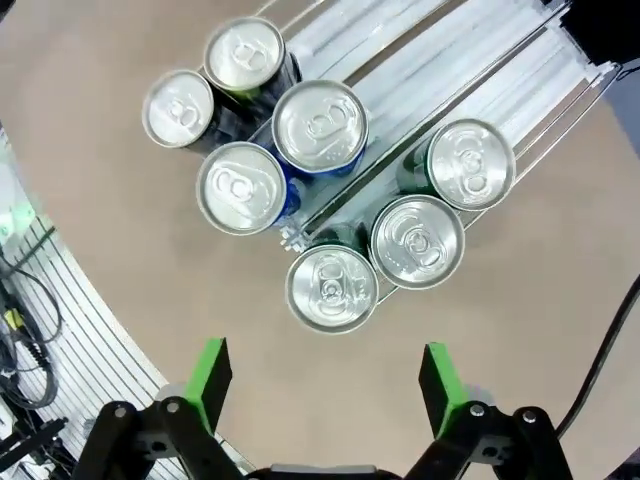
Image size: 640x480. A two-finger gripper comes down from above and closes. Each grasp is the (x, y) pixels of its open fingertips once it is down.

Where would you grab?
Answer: [[365, 186], [454, 278]]

